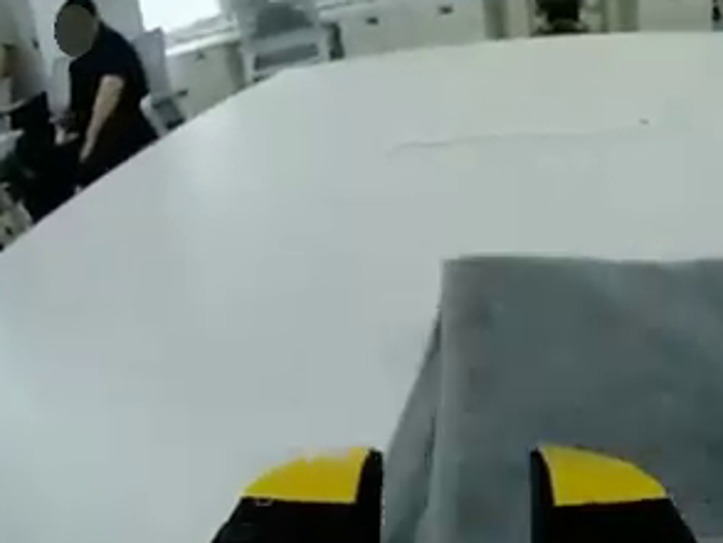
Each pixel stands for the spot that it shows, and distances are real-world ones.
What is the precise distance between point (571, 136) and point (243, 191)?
1.076ft

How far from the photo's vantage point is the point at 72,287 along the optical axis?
0.43 metres

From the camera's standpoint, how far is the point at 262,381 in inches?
10.41

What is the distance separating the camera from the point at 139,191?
2.018 feet

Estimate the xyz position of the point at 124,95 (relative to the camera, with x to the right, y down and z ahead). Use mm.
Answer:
(-972, -672, 1860)

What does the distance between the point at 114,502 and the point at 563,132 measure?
0.47m

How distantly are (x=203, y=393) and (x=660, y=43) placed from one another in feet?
3.06

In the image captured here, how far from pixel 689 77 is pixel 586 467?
667 mm

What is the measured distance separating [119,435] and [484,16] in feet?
8.71

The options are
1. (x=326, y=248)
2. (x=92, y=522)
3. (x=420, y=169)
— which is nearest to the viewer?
(x=92, y=522)

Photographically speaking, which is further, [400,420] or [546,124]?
[546,124]

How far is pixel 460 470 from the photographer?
0.17 m

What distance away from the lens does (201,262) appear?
1.318ft

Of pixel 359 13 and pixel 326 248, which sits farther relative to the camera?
pixel 359 13

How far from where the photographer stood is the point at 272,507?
0.10 m

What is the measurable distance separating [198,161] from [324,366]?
484mm

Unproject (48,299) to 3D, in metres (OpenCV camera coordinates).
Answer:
(-0.287, 0.031, 0.415)

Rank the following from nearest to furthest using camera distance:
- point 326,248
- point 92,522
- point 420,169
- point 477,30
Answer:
point 92,522
point 326,248
point 420,169
point 477,30

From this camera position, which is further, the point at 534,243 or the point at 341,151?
the point at 341,151

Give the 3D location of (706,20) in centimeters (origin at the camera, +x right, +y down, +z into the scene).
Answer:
(170.7, -126.0, 198.9)

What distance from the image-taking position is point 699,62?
62.2 cm

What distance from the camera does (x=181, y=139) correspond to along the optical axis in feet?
2.71

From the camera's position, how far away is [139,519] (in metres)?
0.20
